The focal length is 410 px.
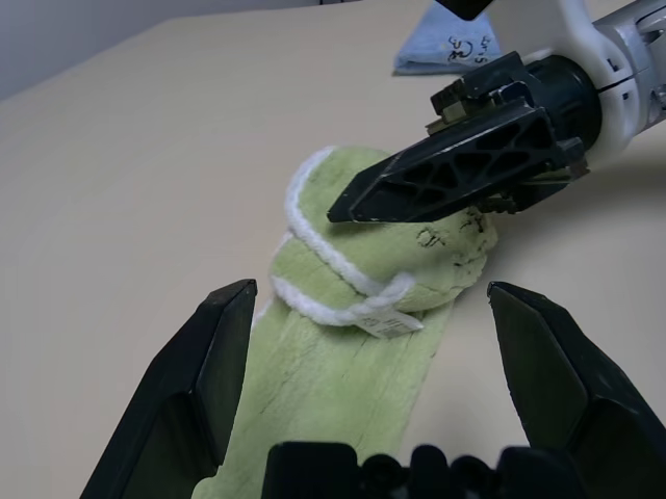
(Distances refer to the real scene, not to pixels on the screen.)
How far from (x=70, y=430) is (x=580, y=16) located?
0.341m

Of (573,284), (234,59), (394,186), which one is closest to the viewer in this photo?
(394,186)

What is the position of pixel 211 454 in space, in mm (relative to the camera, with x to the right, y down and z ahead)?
(-25, 40, 81)

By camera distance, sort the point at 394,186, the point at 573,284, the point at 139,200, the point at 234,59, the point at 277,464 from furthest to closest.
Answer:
the point at 234,59
the point at 139,200
the point at 573,284
the point at 394,186
the point at 277,464

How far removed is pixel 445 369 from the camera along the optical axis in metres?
0.219

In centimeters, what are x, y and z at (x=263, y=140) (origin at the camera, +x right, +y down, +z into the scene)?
(-7.8, -12.6, 44.7)

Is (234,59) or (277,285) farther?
(234,59)

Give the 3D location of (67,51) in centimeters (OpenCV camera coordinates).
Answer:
(-54.5, -41.7, 82.0)

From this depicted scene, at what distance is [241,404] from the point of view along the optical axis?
0.708 ft

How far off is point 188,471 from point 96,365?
0.236m

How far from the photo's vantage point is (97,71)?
0.818m

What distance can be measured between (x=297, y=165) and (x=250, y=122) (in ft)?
0.459

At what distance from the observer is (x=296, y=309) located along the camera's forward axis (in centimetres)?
24.0

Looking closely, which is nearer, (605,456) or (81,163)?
(605,456)

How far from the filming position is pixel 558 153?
0.160 metres

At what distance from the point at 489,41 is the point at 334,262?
13.85 inches

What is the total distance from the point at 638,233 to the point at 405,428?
7.56 inches

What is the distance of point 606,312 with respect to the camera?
0.729 feet

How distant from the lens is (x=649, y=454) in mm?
66

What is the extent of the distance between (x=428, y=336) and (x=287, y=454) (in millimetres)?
175

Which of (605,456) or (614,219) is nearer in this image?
(605,456)

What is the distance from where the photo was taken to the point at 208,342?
0.266ft

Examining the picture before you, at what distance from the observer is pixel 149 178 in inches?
17.57
